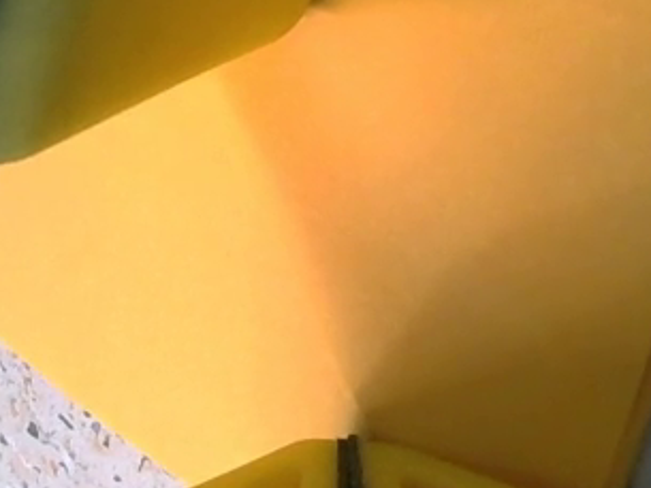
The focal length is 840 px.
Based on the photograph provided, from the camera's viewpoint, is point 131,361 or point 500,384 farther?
point 131,361

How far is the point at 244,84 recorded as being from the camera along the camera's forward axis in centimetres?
9.2

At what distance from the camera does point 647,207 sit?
0.07 meters

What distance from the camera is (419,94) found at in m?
0.08

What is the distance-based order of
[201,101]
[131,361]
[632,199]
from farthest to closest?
1. [131,361]
2. [201,101]
3. [632,199]

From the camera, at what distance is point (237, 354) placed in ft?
0.34

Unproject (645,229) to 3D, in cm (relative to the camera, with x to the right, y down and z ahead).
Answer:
(2.6, -0.1, 6.9)

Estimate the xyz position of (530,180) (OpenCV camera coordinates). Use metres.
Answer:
(0.018, -0.006, 0.074)

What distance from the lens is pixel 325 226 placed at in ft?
0.30

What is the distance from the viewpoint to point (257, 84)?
0.298 ft

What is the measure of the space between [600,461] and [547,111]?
0.105ft

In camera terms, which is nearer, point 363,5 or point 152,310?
point 363,5

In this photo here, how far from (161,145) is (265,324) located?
1.01 inches

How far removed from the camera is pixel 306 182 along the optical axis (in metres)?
0.09

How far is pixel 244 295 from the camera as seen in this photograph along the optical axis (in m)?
0.10

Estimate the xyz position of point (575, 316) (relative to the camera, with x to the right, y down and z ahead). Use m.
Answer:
(0.022, 0.006, 0.075)

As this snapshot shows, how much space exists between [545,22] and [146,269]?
6.4 cm

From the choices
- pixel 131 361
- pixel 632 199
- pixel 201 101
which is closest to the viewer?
pixel 632 199

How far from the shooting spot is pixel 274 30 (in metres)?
0.08
